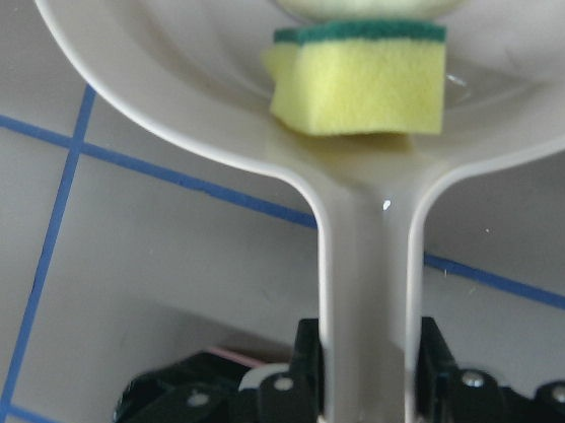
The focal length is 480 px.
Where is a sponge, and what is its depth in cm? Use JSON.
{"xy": [350, 76], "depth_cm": 16.6}
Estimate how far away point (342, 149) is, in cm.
17.2
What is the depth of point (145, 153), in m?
0.371
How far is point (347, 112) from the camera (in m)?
0.166
